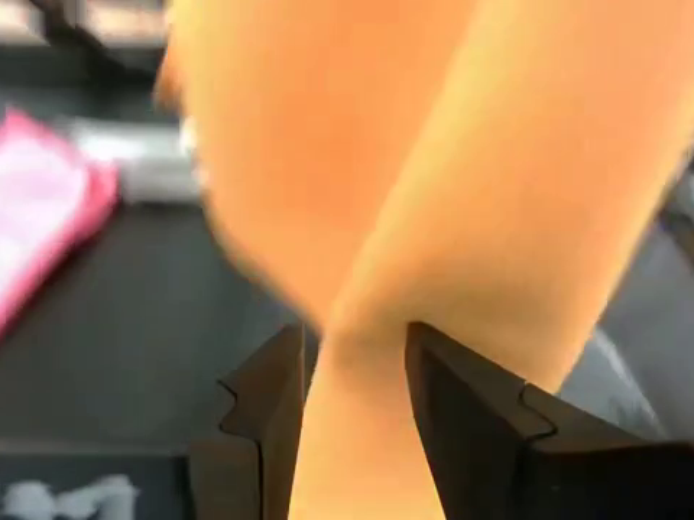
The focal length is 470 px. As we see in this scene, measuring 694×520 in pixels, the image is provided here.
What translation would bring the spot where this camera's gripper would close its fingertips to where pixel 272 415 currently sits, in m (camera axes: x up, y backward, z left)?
(-0.002, 0.046, 0.012)

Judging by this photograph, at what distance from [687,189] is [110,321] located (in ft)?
1.629

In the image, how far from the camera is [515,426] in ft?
0.206

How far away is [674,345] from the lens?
34.5cm

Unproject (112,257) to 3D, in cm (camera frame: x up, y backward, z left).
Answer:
(0.2, -31.4, 16.4)

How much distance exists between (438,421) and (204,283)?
0.254 meters

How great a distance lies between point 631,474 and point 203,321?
277 millimetres

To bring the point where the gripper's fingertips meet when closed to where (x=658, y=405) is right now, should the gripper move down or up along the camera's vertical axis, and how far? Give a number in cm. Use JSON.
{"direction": "down", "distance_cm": 7.2}

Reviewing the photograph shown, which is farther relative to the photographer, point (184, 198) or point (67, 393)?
point (184, 198)

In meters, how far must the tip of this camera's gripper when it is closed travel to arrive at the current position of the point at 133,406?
0.196

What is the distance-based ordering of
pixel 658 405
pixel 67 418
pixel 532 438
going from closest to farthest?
pixel 532 438 → pixel 67 418 → pixel 658 405

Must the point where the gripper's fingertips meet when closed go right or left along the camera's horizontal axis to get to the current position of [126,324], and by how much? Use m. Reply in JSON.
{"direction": "left", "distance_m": 0.140}

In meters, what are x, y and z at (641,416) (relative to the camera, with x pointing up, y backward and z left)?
(-0.096, -0.299, -0.179)

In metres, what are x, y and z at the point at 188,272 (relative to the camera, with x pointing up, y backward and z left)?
(-0.009, -0.316, 0.110)

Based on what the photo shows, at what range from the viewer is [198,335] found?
0.940 ft

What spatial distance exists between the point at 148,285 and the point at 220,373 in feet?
0.273

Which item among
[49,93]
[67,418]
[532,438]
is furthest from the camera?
[49,93]

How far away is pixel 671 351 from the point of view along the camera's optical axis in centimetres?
34.1

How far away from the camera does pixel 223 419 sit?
0.060 m

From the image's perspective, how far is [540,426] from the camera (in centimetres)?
6.3

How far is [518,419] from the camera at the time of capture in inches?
2.53

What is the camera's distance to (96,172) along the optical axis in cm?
32.5

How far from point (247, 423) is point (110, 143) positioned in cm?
37.1

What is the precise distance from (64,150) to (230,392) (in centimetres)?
36.2

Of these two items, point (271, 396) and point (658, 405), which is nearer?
point (271, 396)

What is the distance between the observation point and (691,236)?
0.424 m
